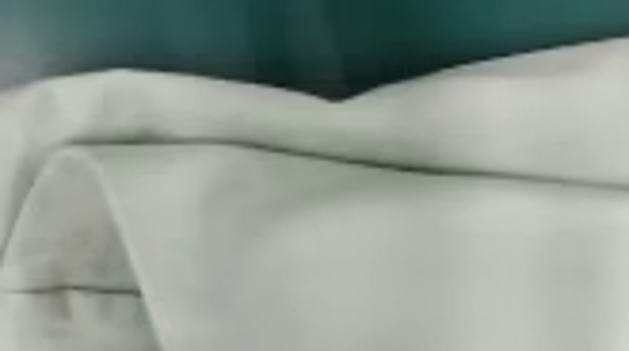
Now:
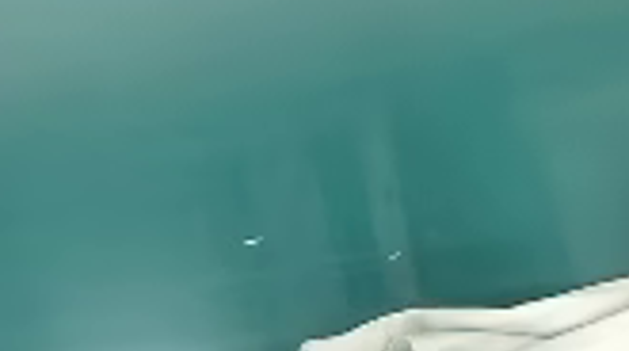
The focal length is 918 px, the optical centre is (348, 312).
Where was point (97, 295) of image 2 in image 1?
out of view
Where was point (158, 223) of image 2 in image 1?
out of view
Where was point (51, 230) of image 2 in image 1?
out of view
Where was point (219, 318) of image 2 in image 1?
out of view
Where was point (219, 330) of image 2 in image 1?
out of view
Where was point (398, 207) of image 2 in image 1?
out of view
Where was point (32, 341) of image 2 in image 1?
out of view
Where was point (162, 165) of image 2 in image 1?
out of view
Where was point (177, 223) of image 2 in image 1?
out of view
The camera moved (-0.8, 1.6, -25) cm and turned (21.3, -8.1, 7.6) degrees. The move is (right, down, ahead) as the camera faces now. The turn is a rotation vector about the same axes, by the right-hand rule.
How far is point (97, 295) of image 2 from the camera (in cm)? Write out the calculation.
Match in image 1: out of view, so can't triangulate
Estimated depth ≈ 47.1 cm
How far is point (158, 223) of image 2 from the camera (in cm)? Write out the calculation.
Match in image 1: out of view, so can't triangulate
Estimated depth ≈ 48.0 cm
